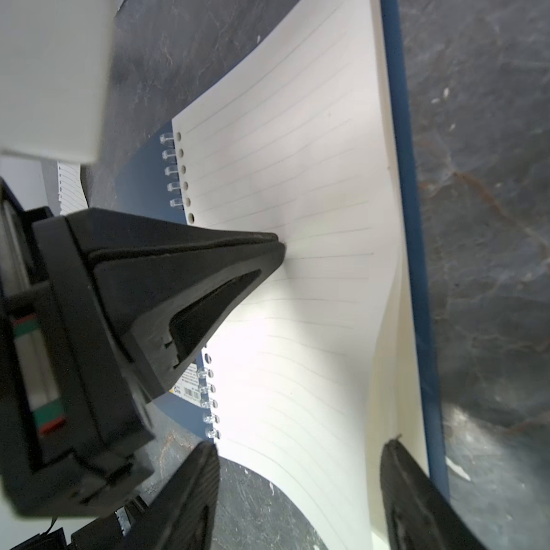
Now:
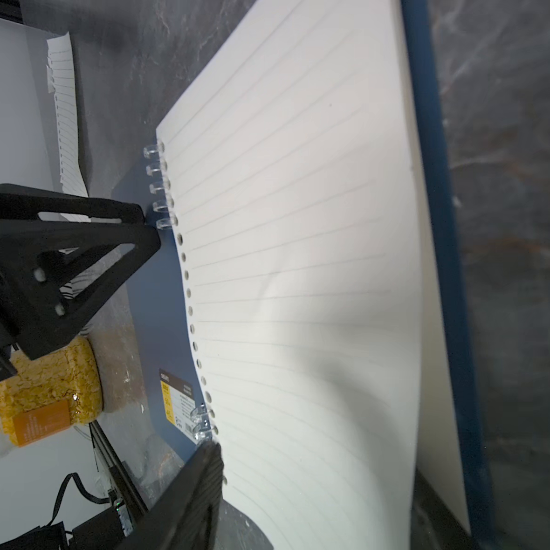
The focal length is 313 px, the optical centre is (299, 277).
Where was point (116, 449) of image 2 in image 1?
hidden
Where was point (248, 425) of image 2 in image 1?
[245, 375]
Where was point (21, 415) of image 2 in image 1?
hidden
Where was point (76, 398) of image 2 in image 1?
hidden
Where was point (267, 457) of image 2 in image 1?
[261, 398]
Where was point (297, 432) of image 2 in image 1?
[284, 364]
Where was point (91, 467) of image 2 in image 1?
hidden
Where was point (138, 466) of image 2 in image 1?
hidden
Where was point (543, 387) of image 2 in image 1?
[437, 274]
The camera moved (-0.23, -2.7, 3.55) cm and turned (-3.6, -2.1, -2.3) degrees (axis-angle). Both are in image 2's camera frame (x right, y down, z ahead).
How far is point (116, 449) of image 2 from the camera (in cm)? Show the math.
Match in image 1: hidden, so can't triangulate
Estimated depth ≈ 47.9 cm
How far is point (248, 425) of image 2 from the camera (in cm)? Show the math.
Match in image 1: (245, 375)
Lens distortion: small, but non-square pixels can throw off triangulation
Estimated depth ≈ 15.5 cm
